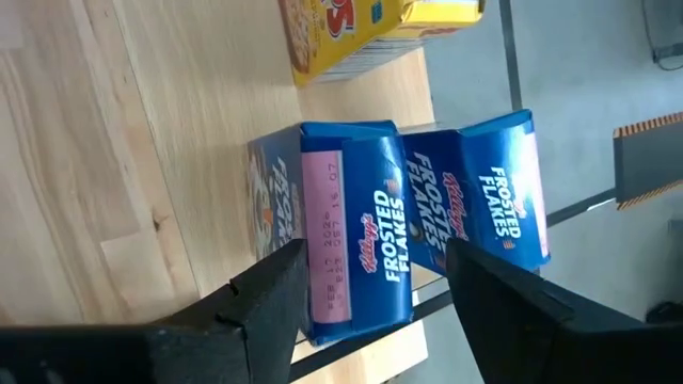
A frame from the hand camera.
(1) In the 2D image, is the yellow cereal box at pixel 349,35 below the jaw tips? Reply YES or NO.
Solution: NO.
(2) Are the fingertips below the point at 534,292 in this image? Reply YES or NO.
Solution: NO.
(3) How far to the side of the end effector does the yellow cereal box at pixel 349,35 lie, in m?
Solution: 0.010 meters left or so.
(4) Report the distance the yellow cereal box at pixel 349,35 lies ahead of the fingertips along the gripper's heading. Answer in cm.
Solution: 6.8 centimeters from the fingertips.
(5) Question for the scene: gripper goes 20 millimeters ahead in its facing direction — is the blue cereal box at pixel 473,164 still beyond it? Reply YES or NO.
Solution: YES
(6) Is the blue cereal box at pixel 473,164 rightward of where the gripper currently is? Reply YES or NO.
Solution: YES
